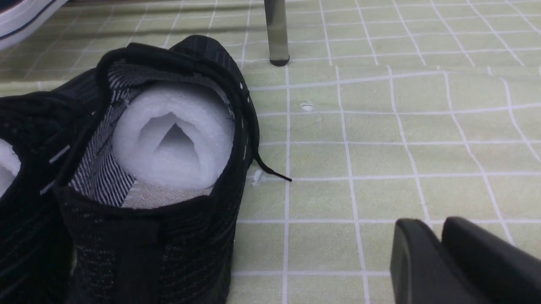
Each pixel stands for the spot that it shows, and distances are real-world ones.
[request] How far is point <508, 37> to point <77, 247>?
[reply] Approx. 42.6 cm
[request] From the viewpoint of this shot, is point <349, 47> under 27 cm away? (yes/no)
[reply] No
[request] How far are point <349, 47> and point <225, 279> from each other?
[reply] Approx. 28.1 cm
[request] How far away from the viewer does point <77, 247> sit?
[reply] Approx. 16.1 cm
